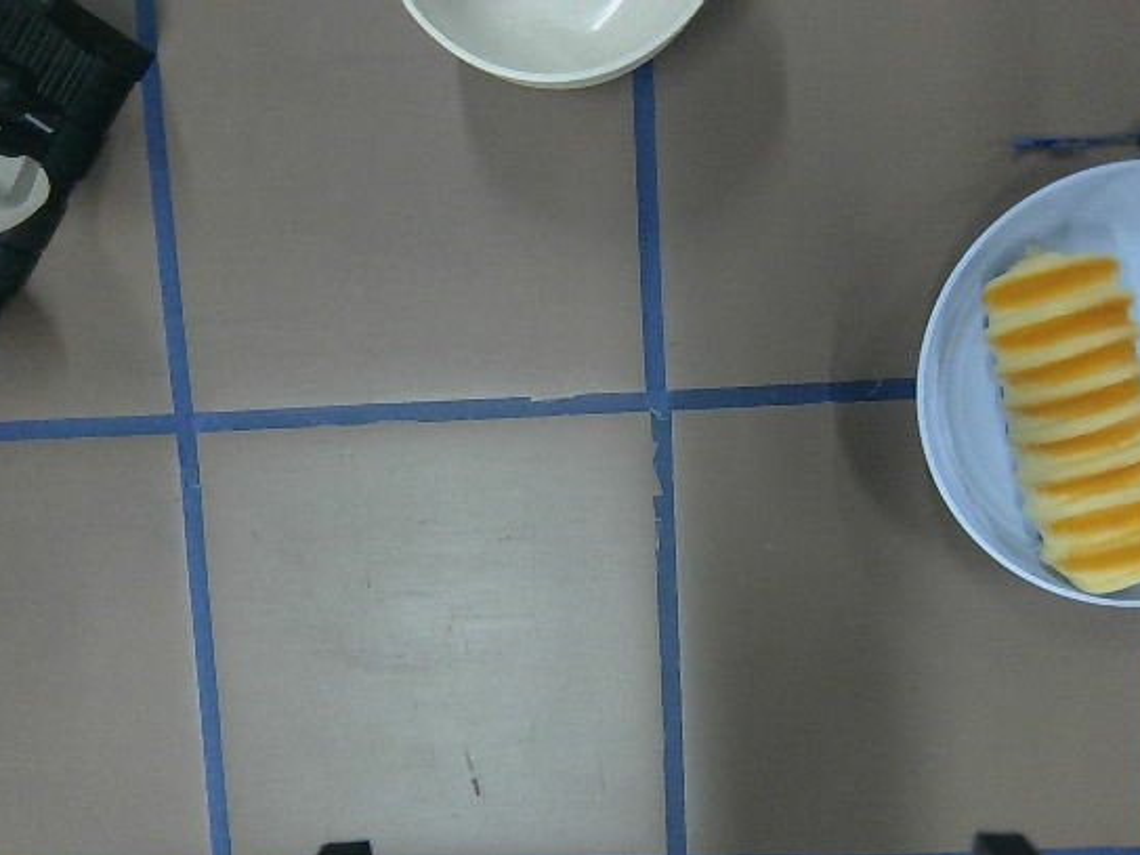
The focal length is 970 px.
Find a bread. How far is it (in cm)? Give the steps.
Pixel: (1101, 482)
Opposite edges: (1050, 253), (1125, 587)
Size in pixels = √((1125 - 1050)² + (587 - 253)²) = 342 px
Real size ≈ 15.3 cm
Distance from the camera = focal length · real size / size in pixels = 970 · 15.3 / 342 = 43.4 cm
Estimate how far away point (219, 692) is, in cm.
50.9
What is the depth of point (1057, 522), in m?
0.441
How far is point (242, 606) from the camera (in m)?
0.503
